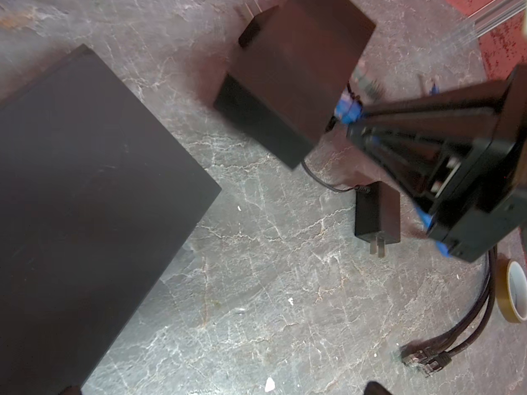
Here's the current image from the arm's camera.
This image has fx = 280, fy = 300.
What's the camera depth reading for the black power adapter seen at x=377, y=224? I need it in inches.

10.1

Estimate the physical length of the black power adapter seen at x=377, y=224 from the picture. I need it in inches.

2.5

